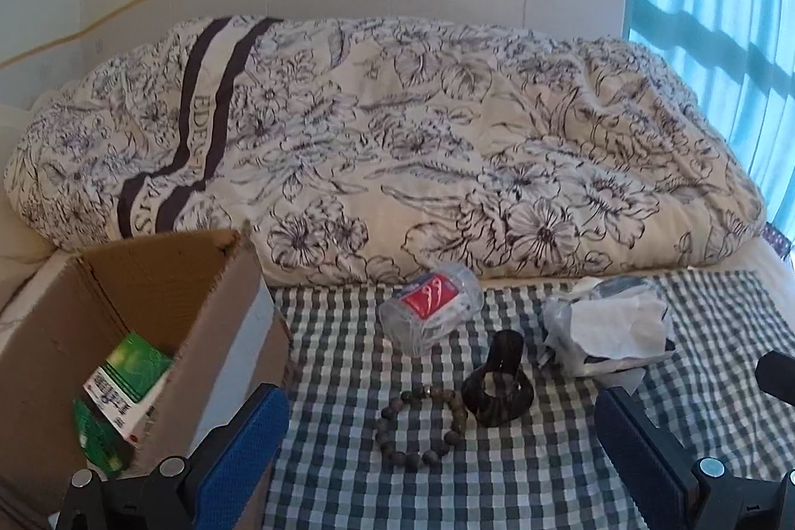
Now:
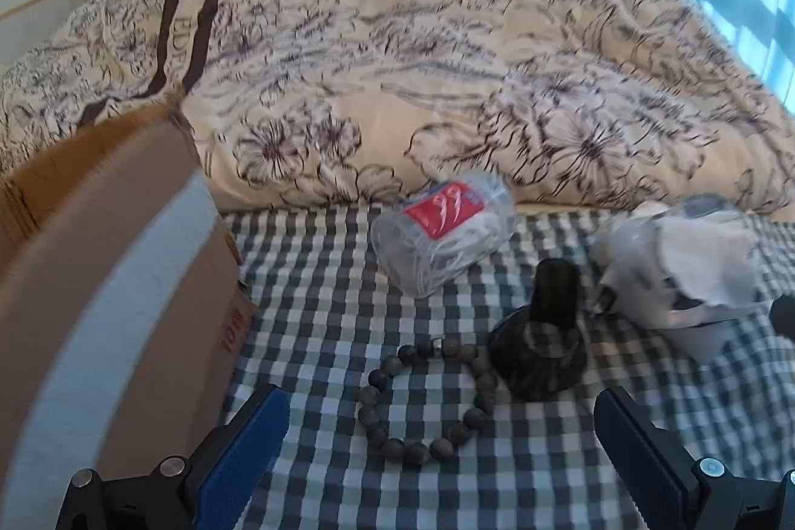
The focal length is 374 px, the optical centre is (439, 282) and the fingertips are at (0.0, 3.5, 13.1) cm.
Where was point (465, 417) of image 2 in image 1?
[445, 437]
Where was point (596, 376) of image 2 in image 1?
[538, 409]
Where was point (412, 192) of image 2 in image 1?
[407, 275]
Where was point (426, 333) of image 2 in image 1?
[420, 382]
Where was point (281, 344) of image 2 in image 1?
[317, 391]
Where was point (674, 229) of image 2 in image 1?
[582, 310]
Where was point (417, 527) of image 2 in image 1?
[415, 506]
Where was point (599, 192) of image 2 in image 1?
[553, 266]
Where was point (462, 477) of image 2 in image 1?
[444, 475]
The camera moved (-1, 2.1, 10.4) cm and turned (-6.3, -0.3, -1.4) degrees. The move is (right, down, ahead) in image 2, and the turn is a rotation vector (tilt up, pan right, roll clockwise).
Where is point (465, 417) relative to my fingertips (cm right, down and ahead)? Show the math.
In image 1: (445, 437)
Lens distortion: too large to triangulate
Estimated depth ≈ 18.6 cm
Right of the camera ≈ 1.3 cm
Down from the camera ≈ 7.1 cm
From the fingertips = (right, down, depth) - fingertips = (1.3, 7.1, 18.6) - (0.0, 3.5, 13.1) = (1.3, 3.6, 5.5) cm
Between the fingers? no
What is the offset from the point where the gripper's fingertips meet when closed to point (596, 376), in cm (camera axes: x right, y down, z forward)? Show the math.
In image 1: (538, 409)
Lens distortion: too large to triangulate
Estimated depth ≈ 20.5 cm
Right of the camera ≈ 9.4 cm
Down from the camera ≈ 5.6 cm
From the fingertips = (right, down, depth) - fingertips = (9.4, 5.6, 20.5) - (0.0, 3.5, 13.1) = (9.4, 2.1, 7.4) cm
Between the fingers? no
